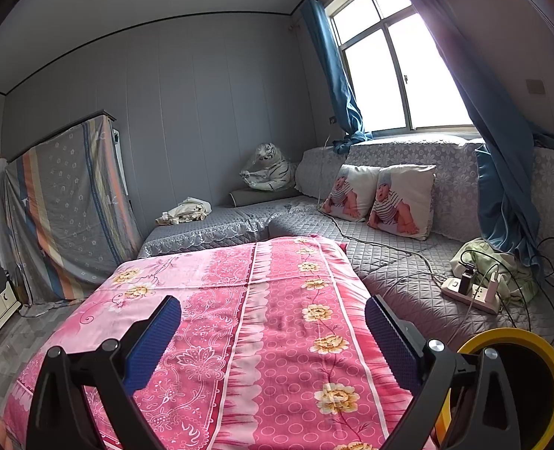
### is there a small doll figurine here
no

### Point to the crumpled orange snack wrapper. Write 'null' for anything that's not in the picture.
null

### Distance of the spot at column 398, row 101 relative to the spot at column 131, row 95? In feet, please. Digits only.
9.0

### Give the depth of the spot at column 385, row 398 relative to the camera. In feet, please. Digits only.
0.6

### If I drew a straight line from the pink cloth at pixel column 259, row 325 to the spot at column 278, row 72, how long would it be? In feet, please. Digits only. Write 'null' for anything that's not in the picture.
9.5

